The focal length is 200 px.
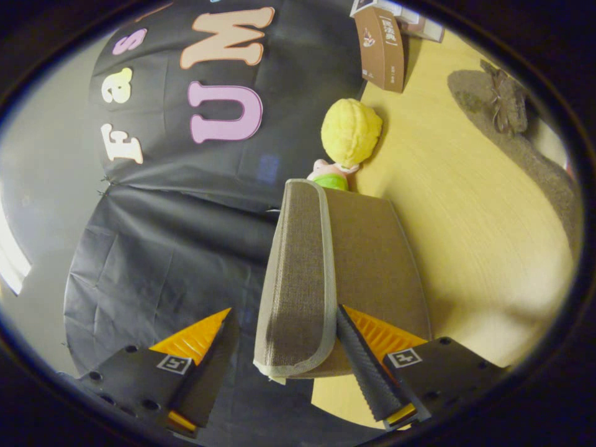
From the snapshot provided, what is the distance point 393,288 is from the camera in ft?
0.612

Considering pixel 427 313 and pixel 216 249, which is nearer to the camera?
pixel 427 313

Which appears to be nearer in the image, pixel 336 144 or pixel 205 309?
pixel 336 144

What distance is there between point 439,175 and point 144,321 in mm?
1082

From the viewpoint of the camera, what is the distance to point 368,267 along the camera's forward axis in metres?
0.197

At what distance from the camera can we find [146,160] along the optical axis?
0.818m

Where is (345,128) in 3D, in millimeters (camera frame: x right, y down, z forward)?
(92, -209, 343)

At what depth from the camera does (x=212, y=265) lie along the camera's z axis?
2.596 feet

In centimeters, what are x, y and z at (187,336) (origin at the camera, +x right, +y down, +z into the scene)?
(-6.4, 7.5, 8.9)

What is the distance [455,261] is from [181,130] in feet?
3.262

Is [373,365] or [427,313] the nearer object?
[373,365]

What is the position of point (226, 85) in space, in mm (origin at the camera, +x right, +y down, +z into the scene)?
(-246, -576, 534)

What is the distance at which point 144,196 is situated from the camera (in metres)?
0.922

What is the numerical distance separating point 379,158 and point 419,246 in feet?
0.731

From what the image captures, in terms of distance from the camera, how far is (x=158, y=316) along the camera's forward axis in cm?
62.2

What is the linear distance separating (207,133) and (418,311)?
91.6 centimetres

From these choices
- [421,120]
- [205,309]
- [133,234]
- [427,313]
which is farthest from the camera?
[133,234]

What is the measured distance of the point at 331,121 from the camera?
37.1 centimetres

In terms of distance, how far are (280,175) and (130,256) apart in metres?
0.873

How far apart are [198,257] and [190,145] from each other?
577mm

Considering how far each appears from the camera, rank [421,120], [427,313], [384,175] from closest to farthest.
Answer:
[427,313], [421,120], [384,175]

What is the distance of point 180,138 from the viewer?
0.727 metres

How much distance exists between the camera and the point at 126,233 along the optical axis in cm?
80.6
